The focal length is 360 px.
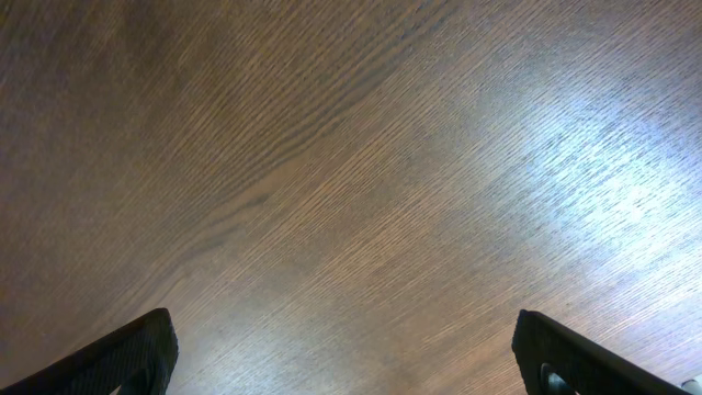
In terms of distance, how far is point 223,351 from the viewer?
0.32 meters

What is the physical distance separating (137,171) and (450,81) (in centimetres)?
21.9

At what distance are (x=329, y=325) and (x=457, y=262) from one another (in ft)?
0.39

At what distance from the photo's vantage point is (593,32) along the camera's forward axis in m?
0.20

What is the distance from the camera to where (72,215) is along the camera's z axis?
26.4 centimetres

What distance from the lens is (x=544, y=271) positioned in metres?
0.27

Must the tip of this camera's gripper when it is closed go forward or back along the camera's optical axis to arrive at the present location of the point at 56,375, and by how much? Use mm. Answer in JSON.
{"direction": "back", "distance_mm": 35}

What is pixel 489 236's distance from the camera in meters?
0.26

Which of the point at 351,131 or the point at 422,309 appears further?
the point at 422,309

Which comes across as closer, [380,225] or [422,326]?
[380,225]

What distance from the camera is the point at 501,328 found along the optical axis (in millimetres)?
294

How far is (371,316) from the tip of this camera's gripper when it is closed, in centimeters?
21.0

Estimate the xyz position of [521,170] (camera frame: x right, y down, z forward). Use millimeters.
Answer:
(117, -17, 238)

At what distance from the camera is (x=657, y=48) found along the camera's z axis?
20.6 cm

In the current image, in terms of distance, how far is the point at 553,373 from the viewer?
7.9 centimetres

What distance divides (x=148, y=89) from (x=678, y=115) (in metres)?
0.33

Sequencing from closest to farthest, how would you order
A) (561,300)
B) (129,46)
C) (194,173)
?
(129,46)
(194,173)
(561,300)

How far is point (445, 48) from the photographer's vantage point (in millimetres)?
210

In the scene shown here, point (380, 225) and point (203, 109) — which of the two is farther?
point (380, 225)

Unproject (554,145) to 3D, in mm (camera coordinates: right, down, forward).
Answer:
(135, -33, 231)

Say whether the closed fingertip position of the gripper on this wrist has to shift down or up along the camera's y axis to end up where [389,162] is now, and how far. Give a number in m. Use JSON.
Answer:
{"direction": "up", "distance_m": 0.057}

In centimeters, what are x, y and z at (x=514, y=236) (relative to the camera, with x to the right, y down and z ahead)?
(12.2, 2.9, 25.9)

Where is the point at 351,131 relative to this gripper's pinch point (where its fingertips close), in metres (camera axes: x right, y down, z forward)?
(0.003, -0.077, 0.137)

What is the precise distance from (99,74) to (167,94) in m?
0.04

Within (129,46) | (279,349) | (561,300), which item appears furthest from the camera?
(279,349)

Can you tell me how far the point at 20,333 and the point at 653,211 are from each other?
52.3 centimetres

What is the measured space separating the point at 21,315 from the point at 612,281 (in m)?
0.49
